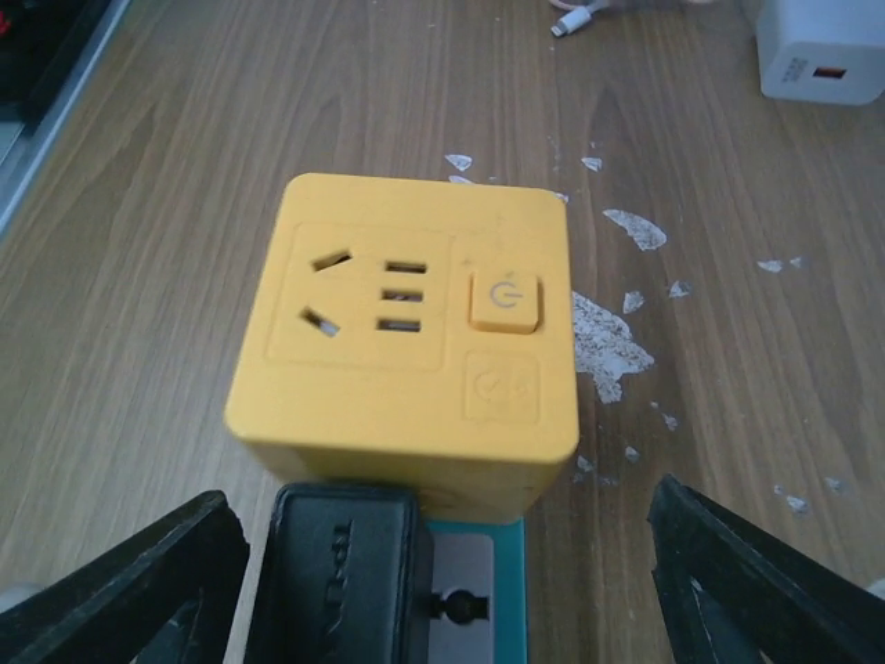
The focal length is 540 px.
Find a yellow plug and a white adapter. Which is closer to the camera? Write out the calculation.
Yellow plug: at (407, 356), depth: about 9.4 cm
White adapter: at (822, 47), depth: about 23.0 cm
Depths: 9.4 < 23.0
Answer: yellow plug
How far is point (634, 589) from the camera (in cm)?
15.6
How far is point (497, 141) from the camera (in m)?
0.25
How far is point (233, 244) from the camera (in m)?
0.23
